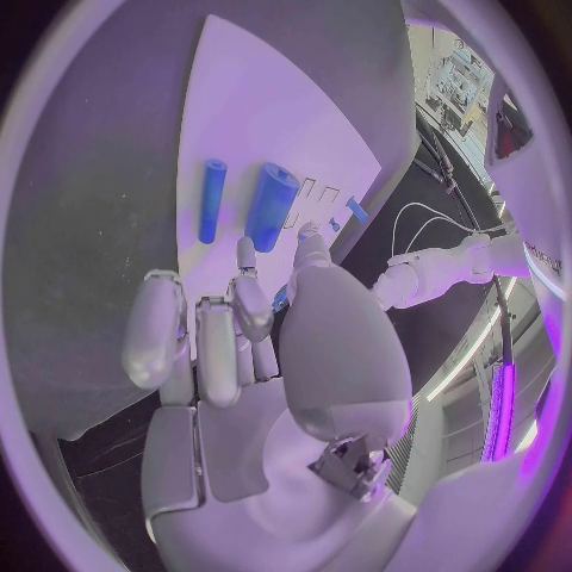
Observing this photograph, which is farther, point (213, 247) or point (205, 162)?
point (213, 247)

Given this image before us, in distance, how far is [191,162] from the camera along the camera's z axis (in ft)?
0.258

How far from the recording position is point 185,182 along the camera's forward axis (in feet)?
0.279

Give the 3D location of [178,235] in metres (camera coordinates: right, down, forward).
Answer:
(-0.078, -0.031, 0.106)

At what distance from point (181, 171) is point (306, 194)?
13.3 centimetres

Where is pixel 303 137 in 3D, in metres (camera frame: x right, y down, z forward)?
(0.020, -0.106, 0.120)

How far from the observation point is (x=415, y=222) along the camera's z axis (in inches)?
22.10

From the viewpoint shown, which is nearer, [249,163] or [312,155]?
[249,163]

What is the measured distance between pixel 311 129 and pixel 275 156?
42 mm

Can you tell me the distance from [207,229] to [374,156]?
0.998ft

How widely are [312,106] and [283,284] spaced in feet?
0.952

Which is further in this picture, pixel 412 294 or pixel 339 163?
pixel 412 294

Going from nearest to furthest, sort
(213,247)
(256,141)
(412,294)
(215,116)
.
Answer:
(215,116)
(256,141)
(213,247)
(412,294)

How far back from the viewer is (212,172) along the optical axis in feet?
0.266

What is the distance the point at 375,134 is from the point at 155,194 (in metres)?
0.293

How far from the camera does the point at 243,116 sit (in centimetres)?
7.9

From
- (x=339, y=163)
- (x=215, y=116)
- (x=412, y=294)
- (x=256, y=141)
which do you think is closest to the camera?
(x=215, y=116)

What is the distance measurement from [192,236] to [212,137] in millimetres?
64

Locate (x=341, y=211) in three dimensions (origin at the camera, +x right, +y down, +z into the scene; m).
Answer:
(0.121, -0.118, 0.293)

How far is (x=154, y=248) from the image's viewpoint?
102mm

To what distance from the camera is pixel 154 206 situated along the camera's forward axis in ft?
0.272

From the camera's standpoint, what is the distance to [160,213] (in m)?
0.090

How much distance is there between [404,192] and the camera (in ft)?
1.828
